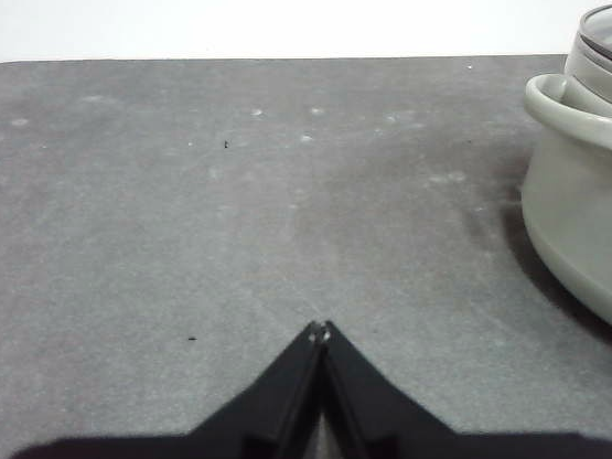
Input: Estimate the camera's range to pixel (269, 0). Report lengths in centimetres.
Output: ~66.8 centimetres
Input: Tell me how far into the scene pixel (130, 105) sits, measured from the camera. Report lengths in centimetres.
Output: ~55.7 centimetres
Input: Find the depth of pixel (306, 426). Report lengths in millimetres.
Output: ~101 millimetres
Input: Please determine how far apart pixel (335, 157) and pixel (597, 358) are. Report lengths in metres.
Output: ~0.268 metres
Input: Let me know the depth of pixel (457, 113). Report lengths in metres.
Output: ~0.544 metres
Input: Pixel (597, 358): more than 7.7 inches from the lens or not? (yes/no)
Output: Yes
